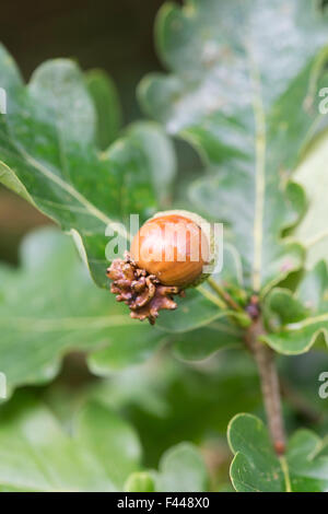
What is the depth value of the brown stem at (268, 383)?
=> ~253 millimeters
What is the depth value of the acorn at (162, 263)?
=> ~213 millimeters
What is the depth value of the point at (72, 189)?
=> ~245 millimeters
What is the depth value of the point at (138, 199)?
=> ~258 millimeters
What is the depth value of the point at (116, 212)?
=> ~251 millimeters
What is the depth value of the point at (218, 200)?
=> ~278 millimeters
